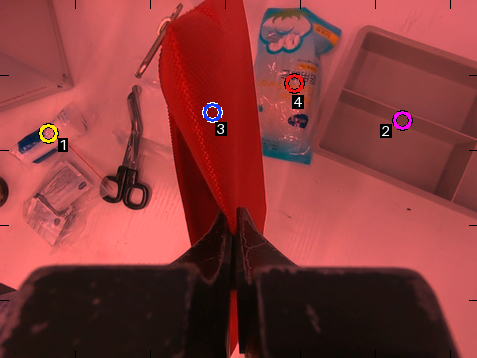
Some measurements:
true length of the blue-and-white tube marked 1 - 0.090 meters.
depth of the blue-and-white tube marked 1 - 0.335 meters.
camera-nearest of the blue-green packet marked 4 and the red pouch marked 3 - The red pouch.
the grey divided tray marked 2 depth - 0.310 meters.
